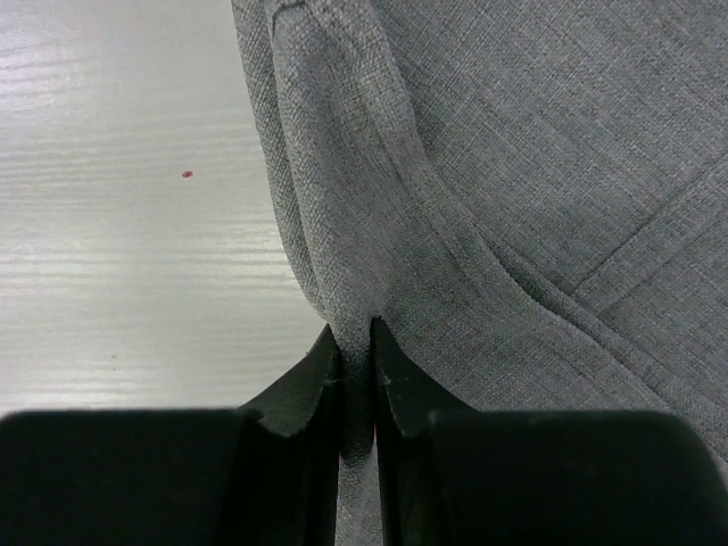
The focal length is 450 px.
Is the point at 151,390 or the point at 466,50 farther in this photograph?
the point at 151,390

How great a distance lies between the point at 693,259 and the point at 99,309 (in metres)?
0.203

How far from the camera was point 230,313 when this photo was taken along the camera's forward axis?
160mm

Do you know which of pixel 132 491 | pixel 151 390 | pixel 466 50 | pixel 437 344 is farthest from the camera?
pixel 151 390

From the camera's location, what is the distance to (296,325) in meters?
0.156

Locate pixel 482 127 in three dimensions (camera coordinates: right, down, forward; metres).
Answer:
(0.034, -0.041, 0.124)

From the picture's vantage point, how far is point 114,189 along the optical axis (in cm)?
15.5

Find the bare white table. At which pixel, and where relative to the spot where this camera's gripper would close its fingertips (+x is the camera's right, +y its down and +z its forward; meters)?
[114,250], offset (-0.089, -0.029, 0.013)

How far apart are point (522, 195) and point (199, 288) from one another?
113 mm

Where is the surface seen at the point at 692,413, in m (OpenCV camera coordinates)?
(0.106, 0.045, 0.141)

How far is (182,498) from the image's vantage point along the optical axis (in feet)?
0.101

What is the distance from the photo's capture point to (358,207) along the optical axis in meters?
0.120

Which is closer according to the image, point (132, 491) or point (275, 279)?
point (132, 491)

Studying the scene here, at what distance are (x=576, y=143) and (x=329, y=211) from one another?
0.237 ft

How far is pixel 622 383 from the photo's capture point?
13.9 centimetres

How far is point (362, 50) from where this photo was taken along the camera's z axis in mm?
111

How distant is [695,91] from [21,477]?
0.159m

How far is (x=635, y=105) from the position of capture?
0.121 meters
